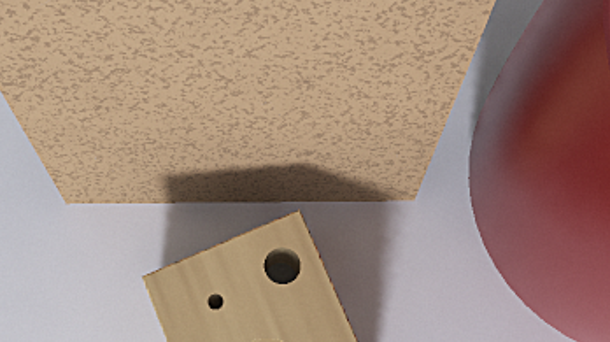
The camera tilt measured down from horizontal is 78 deg.
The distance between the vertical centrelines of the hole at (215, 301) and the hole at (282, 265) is 0.022 m.
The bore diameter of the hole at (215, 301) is 0.005 m.
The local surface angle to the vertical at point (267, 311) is 90 deg.
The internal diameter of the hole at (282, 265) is 0.011 m.
